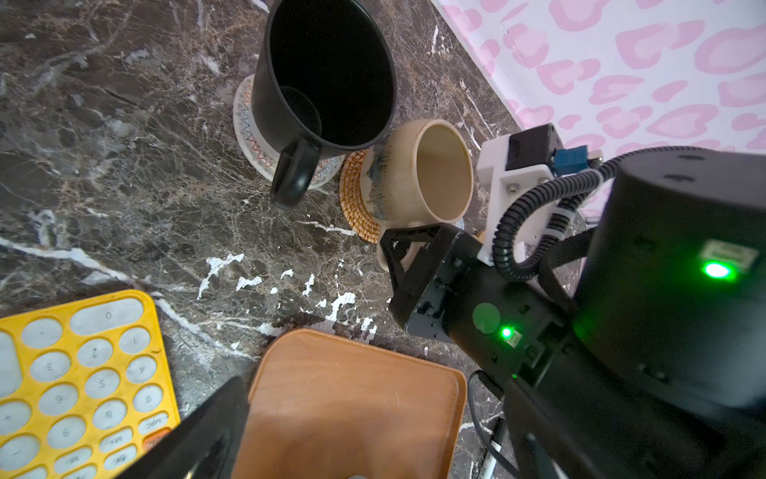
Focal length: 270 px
1. Lining up with the calculator at (89, 408) — what's the left/right and up/down move for the gripper?
17.7 centimetres left; 7.7 centimetres down
2. Distance of the calculator at (89, 408) from the lens?
16.9 centimetres
3. where's the black cup at (325, 77) from the tool tip, lateral vertical and depth
3.6 centimetres left; 10.0 centimetres up; 19.5 centimetres forward
4. From the tips of the fingers, how far forward along the approach axis is the rattan coaster at (368, 230)?
20.8 centimetres
